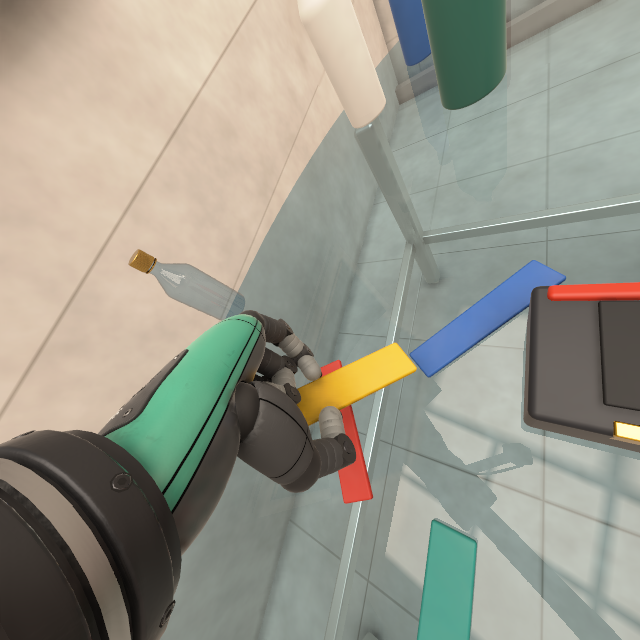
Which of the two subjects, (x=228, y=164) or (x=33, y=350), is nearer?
(x=33, y=350)

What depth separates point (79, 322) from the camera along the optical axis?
0.49m

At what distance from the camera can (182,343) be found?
2.103 ft

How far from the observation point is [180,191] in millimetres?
623

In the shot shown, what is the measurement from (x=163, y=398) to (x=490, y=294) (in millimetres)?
244

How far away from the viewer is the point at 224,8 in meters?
0.69

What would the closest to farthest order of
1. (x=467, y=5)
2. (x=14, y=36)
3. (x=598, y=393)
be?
1. (x=598, y=393)
2. (x=467, y=5)
3. (x=14, y=36)

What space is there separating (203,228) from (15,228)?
13.24 inches

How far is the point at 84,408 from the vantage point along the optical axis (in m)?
0.50

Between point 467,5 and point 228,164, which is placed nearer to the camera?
point 467,5

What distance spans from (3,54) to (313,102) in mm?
893

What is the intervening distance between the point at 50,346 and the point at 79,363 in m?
0.05

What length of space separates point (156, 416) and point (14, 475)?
0.03 m

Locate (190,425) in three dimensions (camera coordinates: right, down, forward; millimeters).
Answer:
(-38, 31, 71)

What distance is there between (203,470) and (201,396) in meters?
0.02

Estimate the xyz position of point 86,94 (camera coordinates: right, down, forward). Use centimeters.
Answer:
(-46.0, -44.5, 48.3)

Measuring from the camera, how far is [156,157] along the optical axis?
57.9cm

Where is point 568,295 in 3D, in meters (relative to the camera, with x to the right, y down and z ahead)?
(0.139, -0.014, 0.138)

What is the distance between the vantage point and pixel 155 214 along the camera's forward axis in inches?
22.93

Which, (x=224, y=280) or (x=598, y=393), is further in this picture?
(x=224, y=280)

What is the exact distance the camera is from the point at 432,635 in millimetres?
155

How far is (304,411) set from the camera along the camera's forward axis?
17.3 cm

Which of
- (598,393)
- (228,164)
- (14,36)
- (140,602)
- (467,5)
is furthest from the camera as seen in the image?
(228,164)
